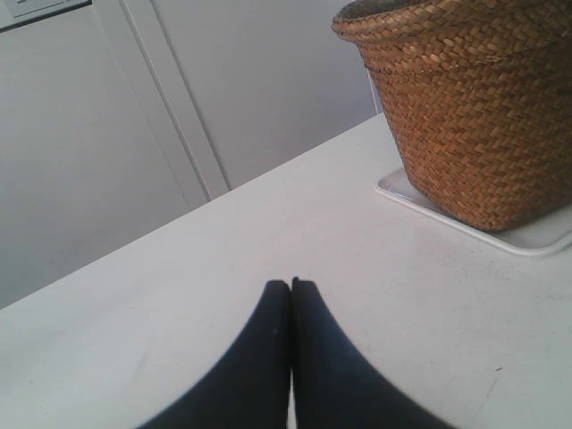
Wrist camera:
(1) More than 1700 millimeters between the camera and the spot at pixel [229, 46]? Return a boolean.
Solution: false
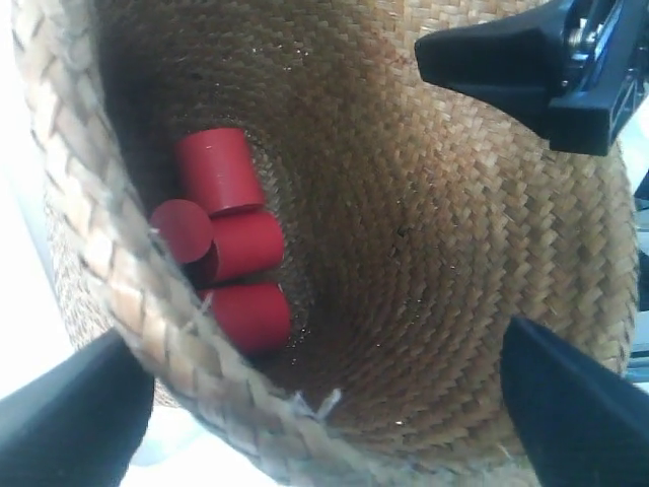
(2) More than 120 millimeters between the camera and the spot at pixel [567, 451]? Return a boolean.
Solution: false
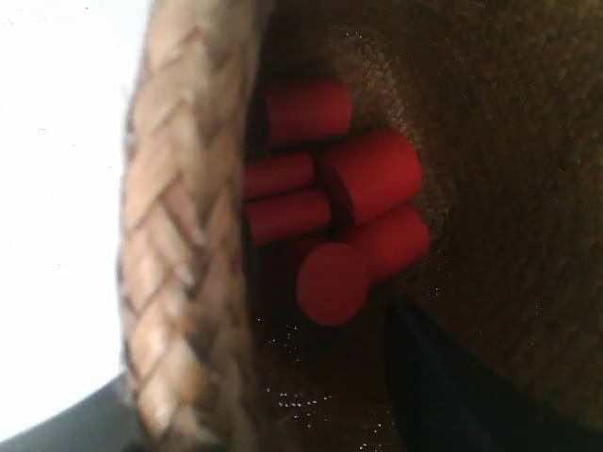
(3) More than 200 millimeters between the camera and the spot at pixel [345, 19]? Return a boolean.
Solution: true
